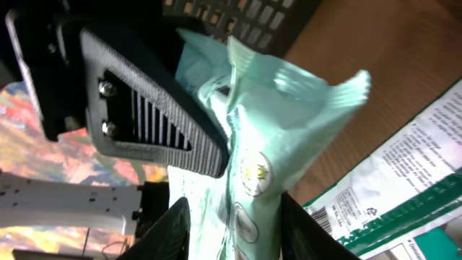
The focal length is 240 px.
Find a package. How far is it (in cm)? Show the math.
Location: (392, 201)
Endpoints: (382, 144), (445, 222)
Apparent size = sqrt((445 - 382)^2 + (222 - 144)^2) = 100 px
Actual size ≈ 7.6 cm
Distance from the camera = focal length * actual size / apparent size = 240 * 7.6 / 100 = 18.2 cm
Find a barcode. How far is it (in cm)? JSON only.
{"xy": [320, 214], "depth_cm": 25.6}
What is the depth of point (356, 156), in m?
0.242
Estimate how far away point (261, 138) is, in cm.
6.8
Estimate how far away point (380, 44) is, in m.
0.249
